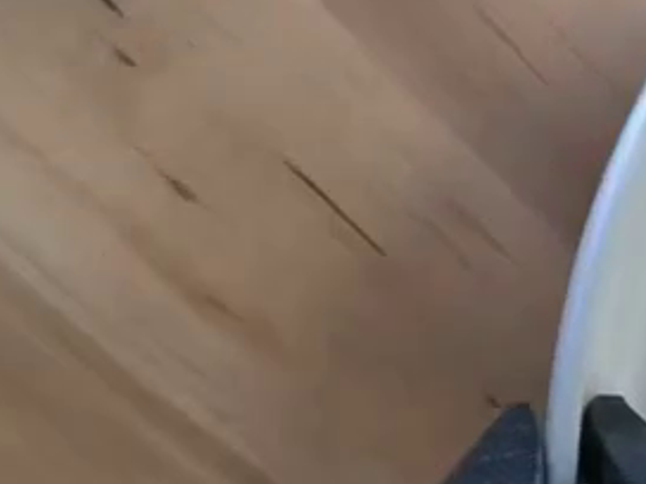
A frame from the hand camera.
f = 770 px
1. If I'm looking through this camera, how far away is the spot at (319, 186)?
4.7 inches
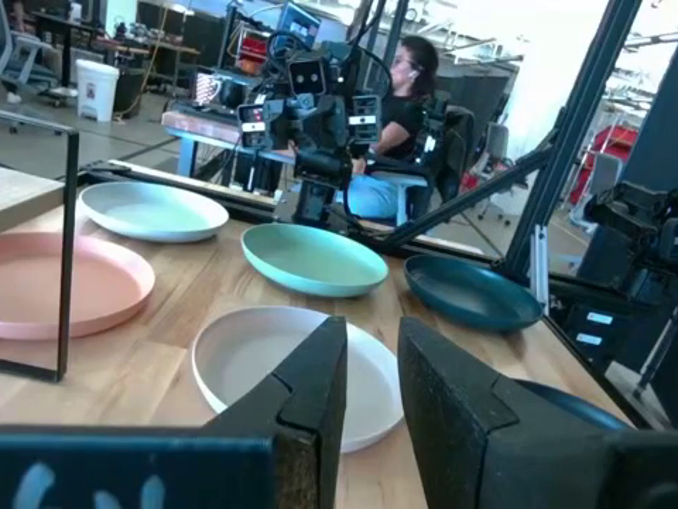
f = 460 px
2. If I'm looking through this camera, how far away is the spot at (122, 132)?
188.6 inches
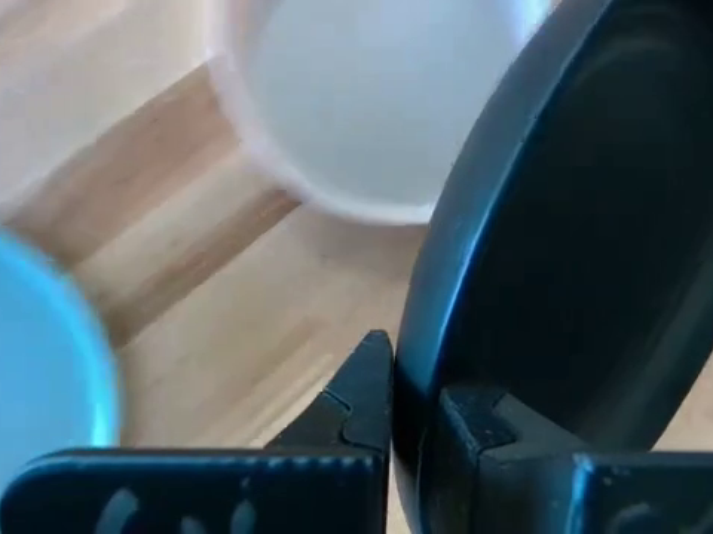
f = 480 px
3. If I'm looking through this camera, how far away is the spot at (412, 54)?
10.7 inches
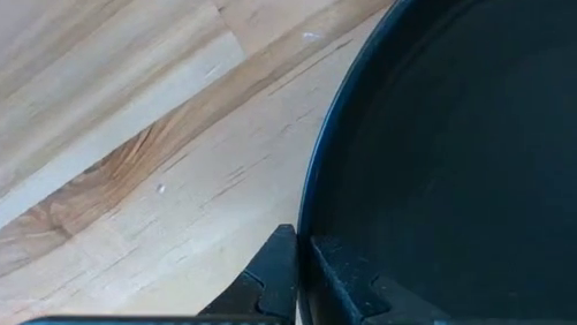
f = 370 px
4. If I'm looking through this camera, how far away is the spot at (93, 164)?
4.5 inches
